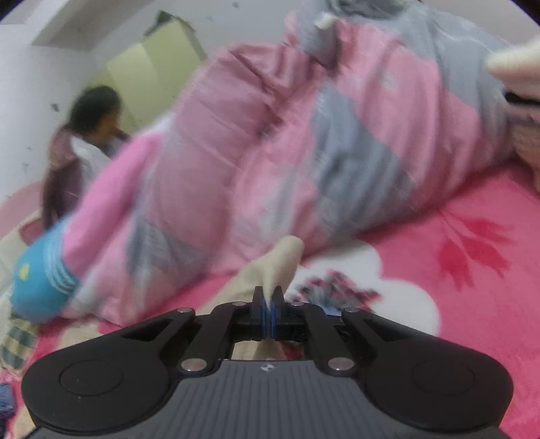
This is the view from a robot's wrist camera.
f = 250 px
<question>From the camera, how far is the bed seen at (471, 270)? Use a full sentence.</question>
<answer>From the lens, the bed seen at (471, 270) is about 19.9 centimeters away.</answer>
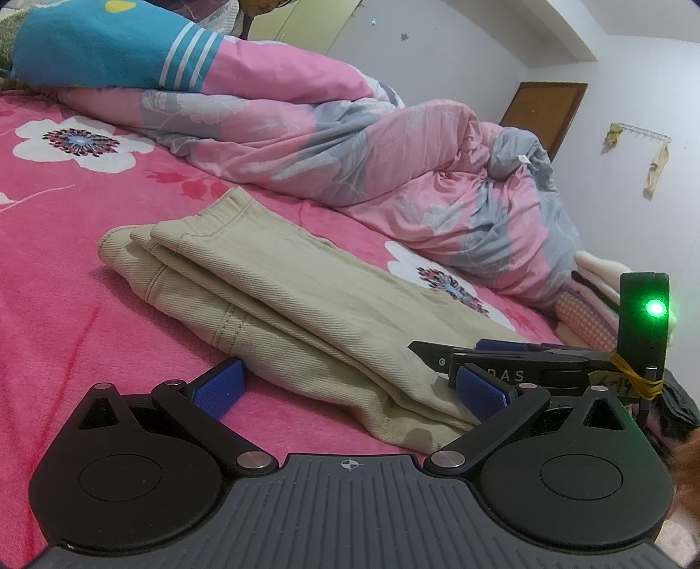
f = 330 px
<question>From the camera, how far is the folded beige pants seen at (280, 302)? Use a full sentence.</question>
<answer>From the lens, the folded beige pants seen at (280, 302) is about 14.3 centimeters away.</answer>
